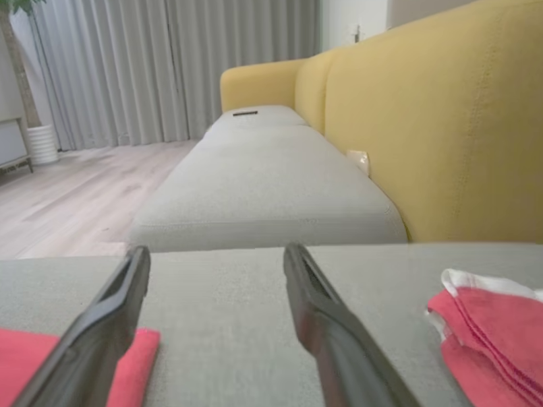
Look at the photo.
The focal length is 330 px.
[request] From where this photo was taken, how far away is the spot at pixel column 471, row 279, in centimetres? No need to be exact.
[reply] ~26 centimetres
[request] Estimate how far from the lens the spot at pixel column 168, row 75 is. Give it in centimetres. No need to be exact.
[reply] ~357 centimetres
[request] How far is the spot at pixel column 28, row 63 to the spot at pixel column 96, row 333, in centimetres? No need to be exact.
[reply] ~443 centimetres
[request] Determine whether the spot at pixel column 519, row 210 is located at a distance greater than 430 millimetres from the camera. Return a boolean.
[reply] True
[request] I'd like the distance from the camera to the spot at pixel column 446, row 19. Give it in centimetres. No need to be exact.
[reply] ~65 centimetres
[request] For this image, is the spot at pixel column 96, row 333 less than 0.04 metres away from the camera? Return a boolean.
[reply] False
